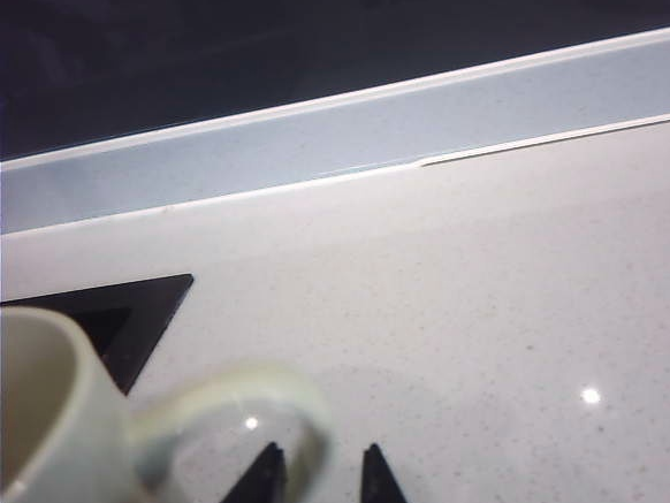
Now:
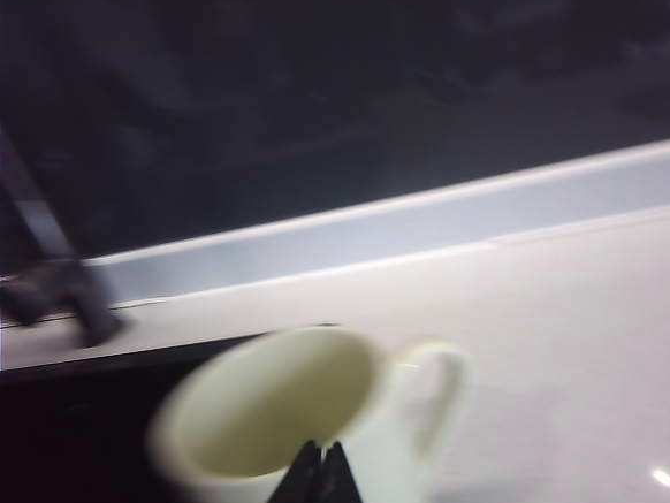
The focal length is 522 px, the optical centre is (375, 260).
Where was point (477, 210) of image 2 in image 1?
[392, 119]
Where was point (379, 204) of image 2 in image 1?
[262, 110]
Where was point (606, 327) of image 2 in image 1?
[553, 280]
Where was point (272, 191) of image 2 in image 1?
[114, 91]
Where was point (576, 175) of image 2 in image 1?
[520, 71]
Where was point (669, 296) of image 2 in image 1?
[638, 235]
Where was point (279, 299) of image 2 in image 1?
[129, 241]
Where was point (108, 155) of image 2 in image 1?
out of view
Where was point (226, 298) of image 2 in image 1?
[63, 239]
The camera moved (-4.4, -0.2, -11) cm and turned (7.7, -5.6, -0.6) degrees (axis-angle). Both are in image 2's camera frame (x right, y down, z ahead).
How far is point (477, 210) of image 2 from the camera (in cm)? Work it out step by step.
In image 1: (392, 119)
Lens distortion: small
With the camera's turn undone = (392, 119) rotated by (-7.7, 5.6, 0.6) degrees = (443, 192)
Parallax in x = 443 - 477 = -34 px
Pixels from centre = 443 - 375 = 68 px
Depth = (focal length × move right - pixels from centre × move ahead) / parallax = (522 × (-4.4) - 68 × (-11)) / (-34) = (-2296.8 - (-748)) / (-34) = -1548.8 / (-34) = 45.6 cm
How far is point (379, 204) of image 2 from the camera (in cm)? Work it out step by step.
In image 1: (262, 110)
Lens distortion: small
With the camera's turn undone = (262, 110) rotated by (-7.7, 5.6, 0.6) degrees = (318, 184)
Parallax in x = 318 - 379 = -61 px
Pixels from centre = 318 - 375 = -57 px
Depth = (focal length × move right - pixels from centre × move ahead) / parallax = (522 × (-4.4) - (-57) × (-11)) / (-61) = (-2296.8 - 627) / (-61) = -2923.8 / (-61) = 47.9 cm
